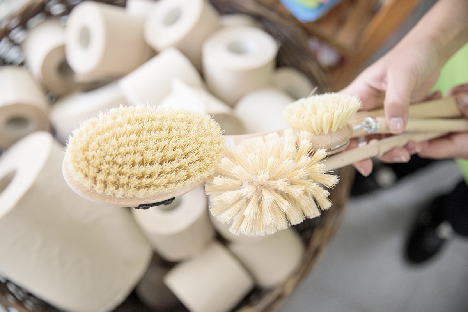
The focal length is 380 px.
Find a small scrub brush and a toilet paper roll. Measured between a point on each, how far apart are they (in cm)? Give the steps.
Small scrub brush: pixel (141, 155), depth ≈ 27.7 cm
Toilet paper roll: pixel (158, 77), depth ≈ 48.6 cm
Offset in the image plane ≈ 10.4 cm
Depth offset = 48.6 - 27.7 = 20.9 cm
Total distance = √(offset in the image plane² + depth offset²) = √(10.4² + 20.9²) = 23.3 cm
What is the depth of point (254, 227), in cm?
30.2
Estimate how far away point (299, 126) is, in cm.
32.4
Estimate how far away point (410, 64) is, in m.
0.388
